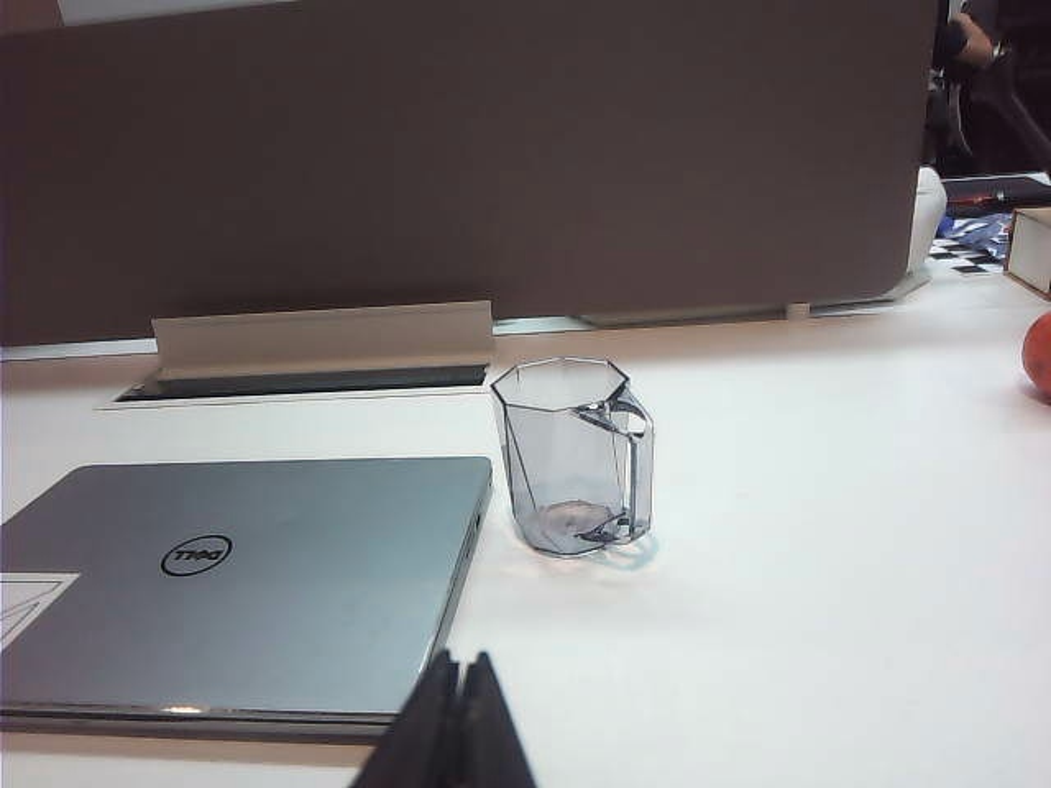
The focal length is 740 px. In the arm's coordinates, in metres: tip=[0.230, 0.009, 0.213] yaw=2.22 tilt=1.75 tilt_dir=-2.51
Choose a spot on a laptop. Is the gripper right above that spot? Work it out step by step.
Laptop: at (242, 600)
Going straight down, the gripper lands: below the image
Offset right in the image ≈ -0.169 m
Offset up in the image ≈ 0.261 m
Image right, in the arm's axes = (cos(yaw), sin(yaw)) = (cos(2.22), sin(2.22)) = (-0.605, 0.797)
Image up, in the arm's axes = (-sin(yaw), cos(yaw)) = (-0.797, -0.605)
Move = offset right × image right + offset up × image up = -0.169 × (-0.605, 0.797) + 0.261 × (-0.797, -0.605) = (-0.106, -0.293) m
Target = tip + move = (0.230, 0.009) + (-0.106, -0.293) = (0.124, -0.284) m
Length of the move = √((-0.106)² + (-0.293)²) = 0.312 m
Lined up (within 0.02 m)? 0.312 ≥ 0.02, so no
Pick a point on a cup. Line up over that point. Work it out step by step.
Cup: at (575, 427)
Going straight down, the gripper lands: below the image
Offset right in the image ≈ 0.019 m
Offset up in the image ≈ 0.299 m
Image right, in the arm's axes = (cos(yaw), sin(yaw)) = (cos(2.22), sin(2.22)) = (-0.605, 0.797)
Image up, in the arm's axes = (-sin(yaw), cos(yaw)) = (-0.797, -0.605)
Move = offset right × image right + offset up × image up = 0.019 × (-0.605, 0.797) + 0.299 × (-0.797, -0.605) = (-0.250, -0.166) m
Target = tip + move = (0.230, 0.009) + (-0.250, -0.166) = (-0.020, -0.157) m
Length of the move = √((-0.250)² + (-0.166)²) = 0.300 m
Lined up before the move (within 0.02 m)? 0.300 ≥ 0.02, so no
